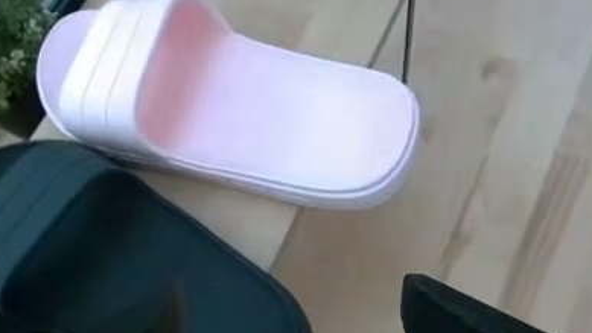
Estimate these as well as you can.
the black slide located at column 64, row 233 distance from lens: 8.1in
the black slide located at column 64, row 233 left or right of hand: left
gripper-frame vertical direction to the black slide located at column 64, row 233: down
